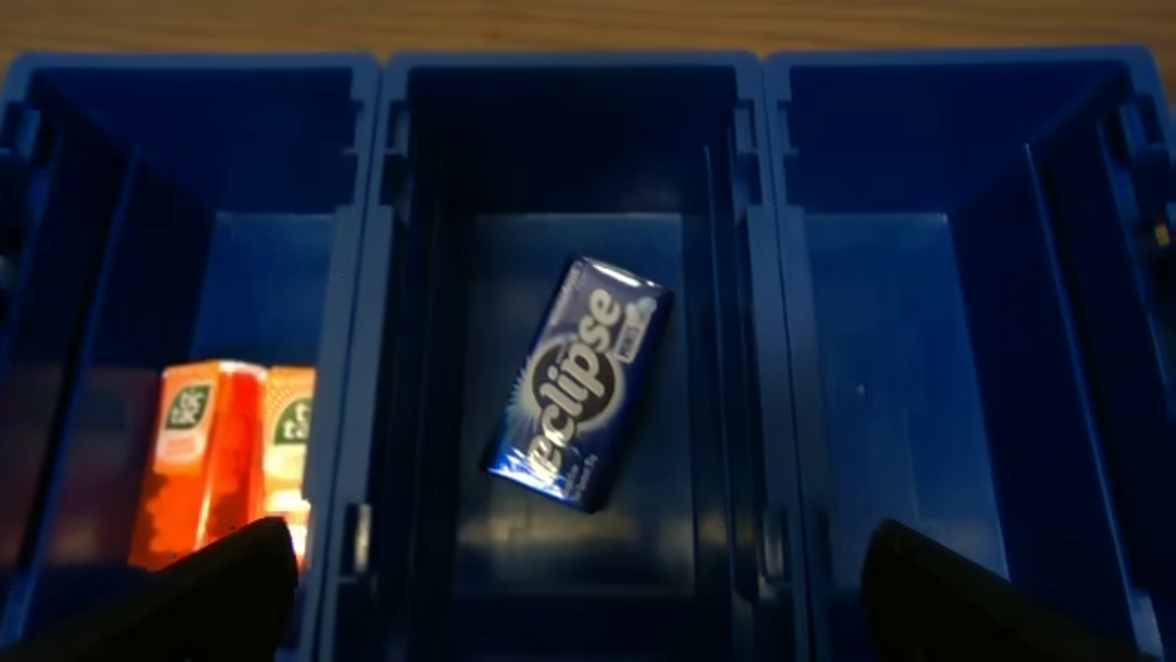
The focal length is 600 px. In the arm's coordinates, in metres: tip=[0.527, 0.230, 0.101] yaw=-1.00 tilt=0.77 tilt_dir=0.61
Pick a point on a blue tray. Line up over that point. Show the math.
Blue tray: at (892, 210)
Where the gripper would land: (594, 515)
Error right in the picture ≈ 0.109 m
Error up in the picture ≈ 0.112 m
Picture right, in the arm's axes = (cos(yaw), sin(yaw)) = (cos(-1.00), sin(-1.00)) = (0.540, -0.841)
Picture up, in the arm's axes = (-sin(yaw), cos(yaw)) = (0.841, 0.540)
Move = error right × picture right + error up × picture up = 0.109 × (0.540, -0.841) + 0.112 × (0.841, 0.540) = (0.153, -0.031) m
Goal = tip + move = (0.527, 0.230) + (0.153, -0.031) = (0.680, 0.199) m
Distance to move = √(0.153² + (-0.031)²) = 0.156 m
Lined up before the move (within 0.02 m)? 0.156 ≥ 0.02, so no
